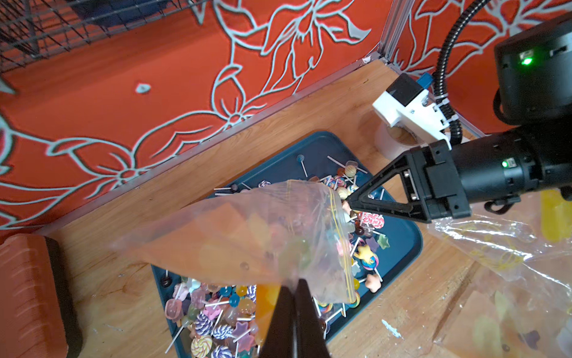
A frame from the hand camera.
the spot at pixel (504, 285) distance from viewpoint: 29.7 cm
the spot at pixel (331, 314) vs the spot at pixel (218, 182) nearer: the spot at pixel (331, 314)
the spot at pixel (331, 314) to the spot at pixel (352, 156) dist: 25.0 cm
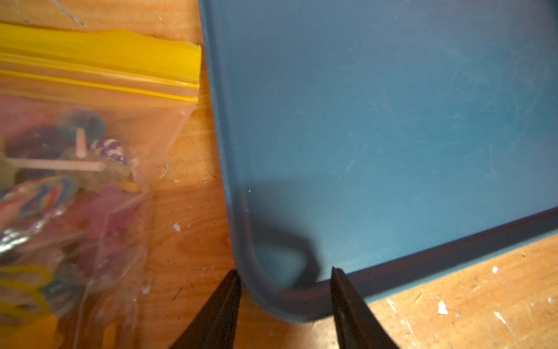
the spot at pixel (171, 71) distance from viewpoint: 10.6 cm
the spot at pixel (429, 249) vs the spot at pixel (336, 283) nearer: the spot at pixel (336, 283)
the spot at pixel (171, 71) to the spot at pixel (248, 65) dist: 4.2 cm
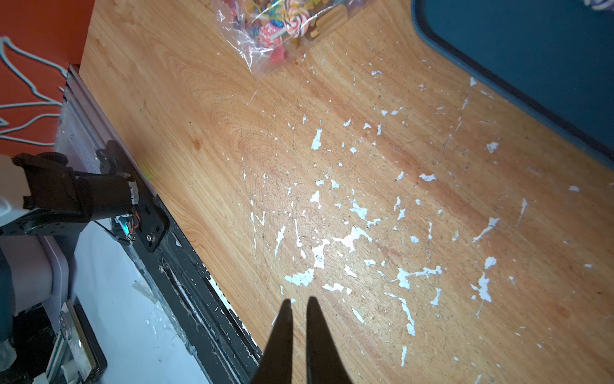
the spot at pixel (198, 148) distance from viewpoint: 29.3 cm
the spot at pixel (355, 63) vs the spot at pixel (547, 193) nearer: the spot at pixel (547, 193)
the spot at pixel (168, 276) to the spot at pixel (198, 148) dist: 20.3 cm
